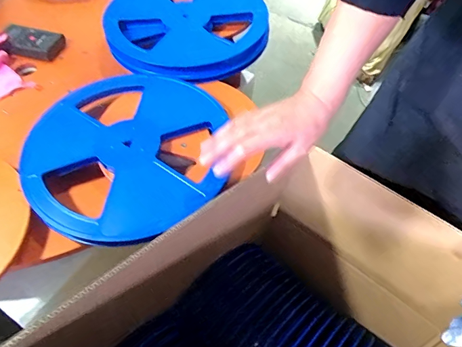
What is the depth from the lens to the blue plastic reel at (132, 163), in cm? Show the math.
Edge pixels: (19, 179), (227, 179)
Real size parallel to the image plane ≈ 32.8 cm
Apparent size = 227 − 19 = 208 px
Focal length ≈ 390 px
Depth = focal length × real size ÷ apparent size = 390 × 32.8 ÷ 208 = 61.5 cm
